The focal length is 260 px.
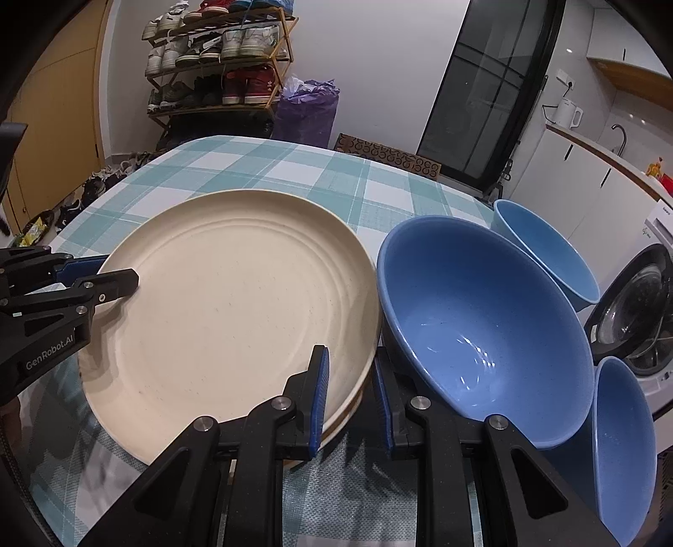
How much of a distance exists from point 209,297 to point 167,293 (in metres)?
0.036

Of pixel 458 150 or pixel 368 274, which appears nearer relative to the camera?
pixel 368 274

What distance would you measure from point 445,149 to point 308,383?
196.4cm

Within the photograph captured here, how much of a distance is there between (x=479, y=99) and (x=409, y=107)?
0.877 metres

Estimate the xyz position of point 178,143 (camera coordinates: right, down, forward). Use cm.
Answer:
(-78.2, -67.6, 84.5)

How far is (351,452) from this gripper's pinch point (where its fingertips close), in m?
0.062

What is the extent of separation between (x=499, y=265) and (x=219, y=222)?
234 millimetres

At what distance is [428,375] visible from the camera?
8.6 cm

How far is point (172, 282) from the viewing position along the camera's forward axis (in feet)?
0.505

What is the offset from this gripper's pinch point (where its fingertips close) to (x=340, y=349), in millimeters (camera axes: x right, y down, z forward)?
(-5, -5, 11)

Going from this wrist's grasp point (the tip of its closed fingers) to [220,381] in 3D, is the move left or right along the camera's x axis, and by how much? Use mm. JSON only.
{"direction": "left", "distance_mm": 73}

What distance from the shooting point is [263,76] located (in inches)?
26.67

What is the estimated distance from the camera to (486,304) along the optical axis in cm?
20.1

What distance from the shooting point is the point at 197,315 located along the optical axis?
0.146 meters

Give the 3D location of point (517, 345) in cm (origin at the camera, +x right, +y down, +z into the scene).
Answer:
(14.2, 4.6, 18.0)

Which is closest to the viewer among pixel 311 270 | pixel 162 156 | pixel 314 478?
pixel 314 478

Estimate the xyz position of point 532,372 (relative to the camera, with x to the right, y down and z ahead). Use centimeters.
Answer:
(14.3, 6.3, 15.6)

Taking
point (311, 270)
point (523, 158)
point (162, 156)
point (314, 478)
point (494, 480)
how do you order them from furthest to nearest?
point (523, 158) → point (162, 156) → point (311, 270) → point (314, 478) → point (494, 480)

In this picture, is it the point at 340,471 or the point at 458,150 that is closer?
the point at 340,471

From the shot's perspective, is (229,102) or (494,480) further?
(229,102)

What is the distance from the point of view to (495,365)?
0.598 ft

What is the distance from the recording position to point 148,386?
114mm

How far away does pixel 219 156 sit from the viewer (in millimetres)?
373

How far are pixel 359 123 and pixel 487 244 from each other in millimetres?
1079

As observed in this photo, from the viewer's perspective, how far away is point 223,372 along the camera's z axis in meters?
0.129

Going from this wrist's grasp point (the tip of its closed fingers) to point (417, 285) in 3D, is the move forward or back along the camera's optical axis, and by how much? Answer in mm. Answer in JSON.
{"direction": "forward", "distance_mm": 61}

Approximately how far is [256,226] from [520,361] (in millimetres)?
240
